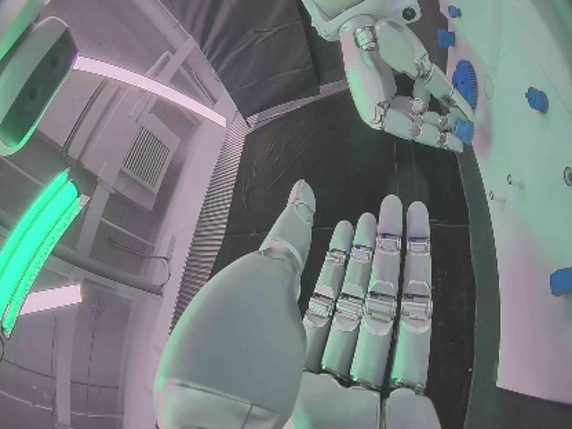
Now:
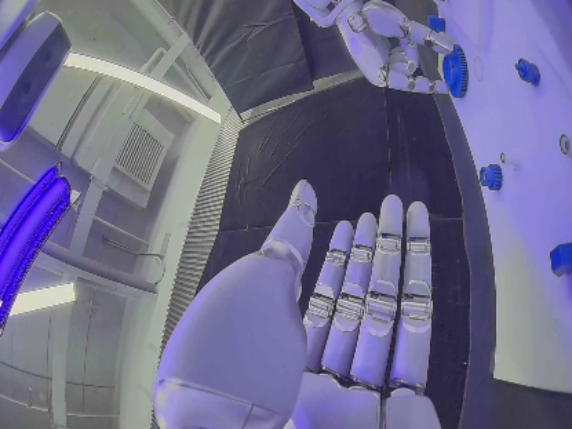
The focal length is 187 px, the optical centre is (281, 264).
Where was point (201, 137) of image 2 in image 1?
[207, 140]
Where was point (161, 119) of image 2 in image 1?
[168, 122]
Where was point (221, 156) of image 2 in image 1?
[227, 160]
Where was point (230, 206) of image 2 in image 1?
[237, 210]
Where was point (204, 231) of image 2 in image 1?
[210, 234]
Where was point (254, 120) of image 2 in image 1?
[260, 124]
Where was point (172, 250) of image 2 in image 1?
[178, 253]
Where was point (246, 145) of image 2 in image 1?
[252, 150]
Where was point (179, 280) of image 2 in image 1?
[185, 283]
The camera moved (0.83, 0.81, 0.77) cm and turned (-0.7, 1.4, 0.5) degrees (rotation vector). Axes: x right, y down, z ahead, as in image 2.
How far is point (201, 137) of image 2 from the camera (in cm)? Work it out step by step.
In image 1: (207, 140)
Lens distortion: too large to triangulate
Depth by eye ≈ 180.1 cm
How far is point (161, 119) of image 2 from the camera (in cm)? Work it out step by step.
In image 1: (168, 122)
Lens distortion: too large to triangulate
Depth by eye ≈ 167.7 cm
